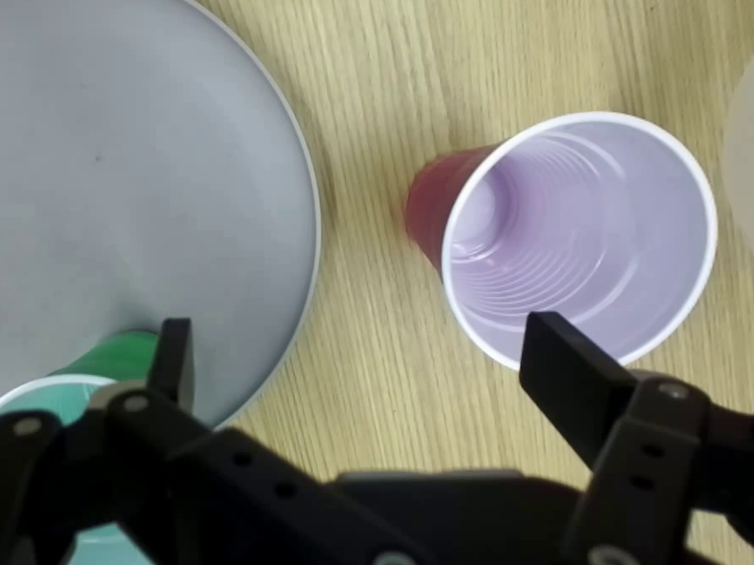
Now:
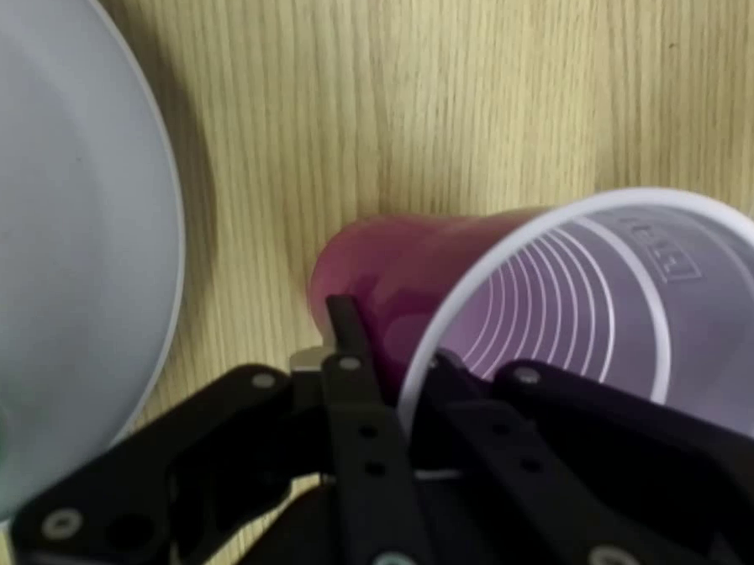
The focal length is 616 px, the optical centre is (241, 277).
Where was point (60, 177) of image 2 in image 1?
[217, 171]
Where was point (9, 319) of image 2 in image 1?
[188, 283]
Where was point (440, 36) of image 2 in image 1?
[483, 27]
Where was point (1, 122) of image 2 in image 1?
[171, 137]
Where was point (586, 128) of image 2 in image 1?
[598, 77]
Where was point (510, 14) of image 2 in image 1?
[531, 3]
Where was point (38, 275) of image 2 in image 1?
[207, 246]
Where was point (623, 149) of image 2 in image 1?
[627, 88]
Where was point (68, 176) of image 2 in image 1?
[223, 169]
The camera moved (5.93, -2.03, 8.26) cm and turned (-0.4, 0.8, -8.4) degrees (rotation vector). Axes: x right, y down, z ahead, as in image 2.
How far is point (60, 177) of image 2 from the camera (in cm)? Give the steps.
Same point in image 1: (217, 171)
Lens distortion: small
Without the rotation = (217, 171) rotated by (0.4, -0.8, 8.4) degrees = (224, 164)
Disparity in x = 224 - 60 = 164 px
Pixels from centre = 224 - 241 = -17 px
Depth = (focal length * move right - pixels from centre * move ahead) / disparity = (616 * 5.93 - (-17) * 8.26) / 164 = (3652.88 - (-140.42)) / 164 = 3793.3 / 164 = 23.1 cm
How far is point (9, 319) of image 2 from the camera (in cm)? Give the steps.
Same point in image 1: (188, 283)
Lens distortion: small
Without the rotation = (188, 283) rotated by (0.4, -0.8, 8.4) degrees = (179, 270)
Disparity in x = 179 - 9 = 170 px
Pixels from centre = 179 - 241 = -62 px
Depth = (focal length * move right - pixels from centre * move ahead) / disparity = (616 * 5.93 - (-62) * 8.26) / 170 = (3652.88 - (-512.12)) / 170 = 4165 / 170 = 24.5 cm
